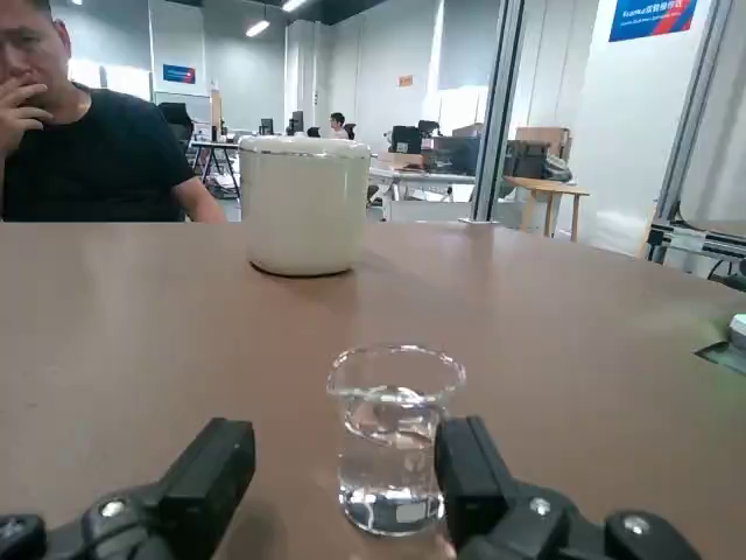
(1) What would you say the width of the white canister at (304, 186) is? Give it in inches.
Solution: Best guess: 5.0 inches.
(2) Depth reading at the white canister at (304, 186)? Give it in inches.
Solution: Approximately 17.1 inches.
